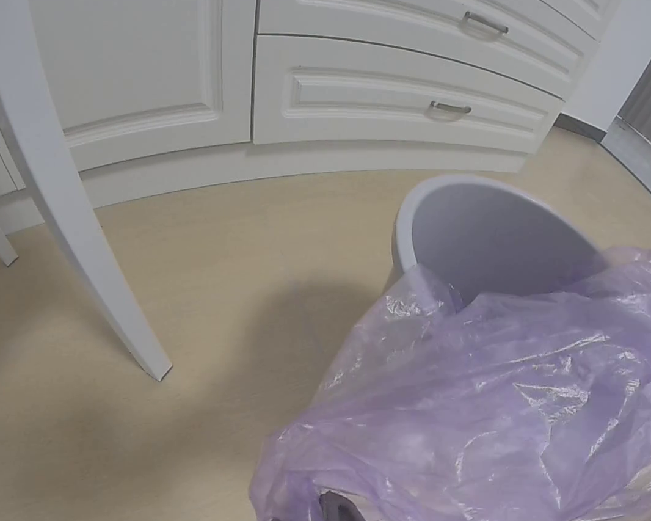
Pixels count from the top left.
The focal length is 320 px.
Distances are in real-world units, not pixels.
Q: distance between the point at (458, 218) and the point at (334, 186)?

15.6 inches

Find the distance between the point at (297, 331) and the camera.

15.7 inches

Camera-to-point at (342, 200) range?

24.2 inches

